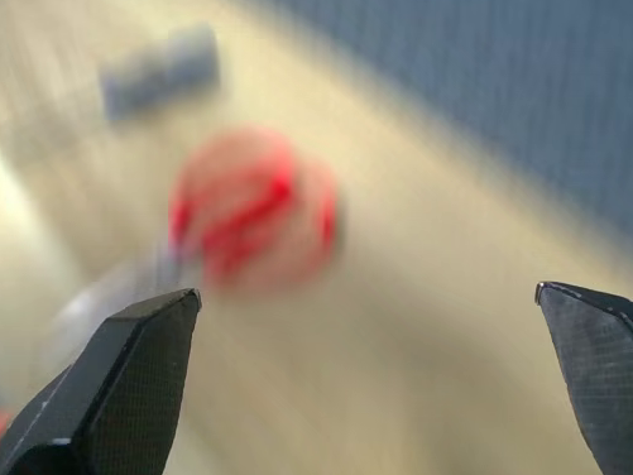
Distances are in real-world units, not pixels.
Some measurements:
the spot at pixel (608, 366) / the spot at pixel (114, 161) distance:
11.7 in
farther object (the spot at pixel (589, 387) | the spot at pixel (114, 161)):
the spot at pixel (114, 161)
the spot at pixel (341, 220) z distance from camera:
11.3 in
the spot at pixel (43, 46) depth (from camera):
15.4 in
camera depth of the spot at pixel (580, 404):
3.4 in
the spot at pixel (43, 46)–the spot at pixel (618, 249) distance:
16.8 in
